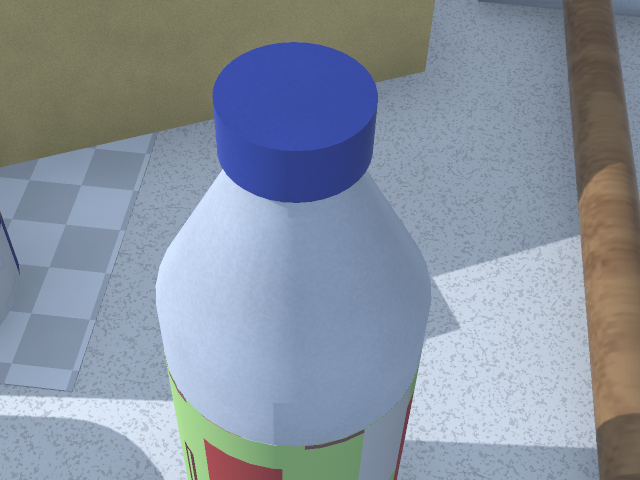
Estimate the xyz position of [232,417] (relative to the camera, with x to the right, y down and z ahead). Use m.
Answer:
(-0.019, 0.038, 0.199)

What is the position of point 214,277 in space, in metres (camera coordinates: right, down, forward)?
(-0.021, 0.008, 0.185)

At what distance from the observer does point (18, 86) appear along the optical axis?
1.251 ft

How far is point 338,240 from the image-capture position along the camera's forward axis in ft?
0.58

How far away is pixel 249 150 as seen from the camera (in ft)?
0.53

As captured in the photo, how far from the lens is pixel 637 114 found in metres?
0.44

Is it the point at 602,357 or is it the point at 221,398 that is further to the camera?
the point at 602,357

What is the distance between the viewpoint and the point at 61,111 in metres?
0.40

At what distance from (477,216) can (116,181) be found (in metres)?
0.16

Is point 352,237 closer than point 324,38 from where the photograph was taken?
Yes

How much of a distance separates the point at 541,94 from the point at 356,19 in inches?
4.00

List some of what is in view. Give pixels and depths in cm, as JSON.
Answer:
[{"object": "bottle", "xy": [293, 283], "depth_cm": 17.9}]

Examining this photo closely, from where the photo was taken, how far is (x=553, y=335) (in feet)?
1.18

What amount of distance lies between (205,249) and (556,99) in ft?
1.00

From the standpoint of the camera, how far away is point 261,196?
168 mm

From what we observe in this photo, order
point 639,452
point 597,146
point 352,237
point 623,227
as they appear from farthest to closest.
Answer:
point 597,146, point 623,227, point 639,452, point 352,237

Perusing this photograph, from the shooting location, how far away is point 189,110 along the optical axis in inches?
16.68

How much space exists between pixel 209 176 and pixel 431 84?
4.85 inches
